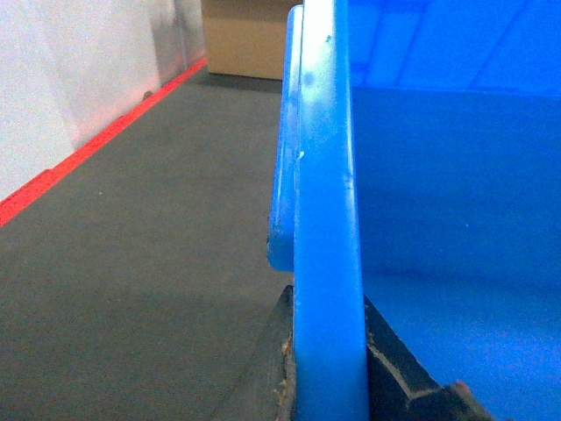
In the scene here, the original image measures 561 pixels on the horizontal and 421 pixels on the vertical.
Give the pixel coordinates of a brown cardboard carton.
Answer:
[246, 39]

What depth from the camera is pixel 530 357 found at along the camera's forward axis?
0.757 feet

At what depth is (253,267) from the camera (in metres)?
0.47

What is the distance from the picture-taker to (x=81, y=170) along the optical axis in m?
0.65

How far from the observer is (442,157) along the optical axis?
274 mm

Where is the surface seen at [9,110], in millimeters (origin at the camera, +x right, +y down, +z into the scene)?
(-453, -174, 571)

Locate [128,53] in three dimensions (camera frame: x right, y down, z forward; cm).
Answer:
(-39.2, -40.2, 86.0)

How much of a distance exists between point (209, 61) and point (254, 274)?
85.4 cm

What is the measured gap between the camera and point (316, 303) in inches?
2.92

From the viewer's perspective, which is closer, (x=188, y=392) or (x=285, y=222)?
(x=285, y=222)

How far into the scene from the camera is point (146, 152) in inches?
28.34

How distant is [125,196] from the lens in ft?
1.94

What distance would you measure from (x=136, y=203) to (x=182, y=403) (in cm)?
34.9

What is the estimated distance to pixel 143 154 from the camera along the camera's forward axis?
2.327 ft

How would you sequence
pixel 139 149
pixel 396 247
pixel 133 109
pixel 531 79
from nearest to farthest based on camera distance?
1. pixel 396 247
2. pixel 531 79
3. pixel 139 149
4. pixel 133 109

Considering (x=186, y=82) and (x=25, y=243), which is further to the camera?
(x=186, y=82)

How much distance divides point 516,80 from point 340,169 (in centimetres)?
28.5

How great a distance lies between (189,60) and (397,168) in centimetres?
109.1
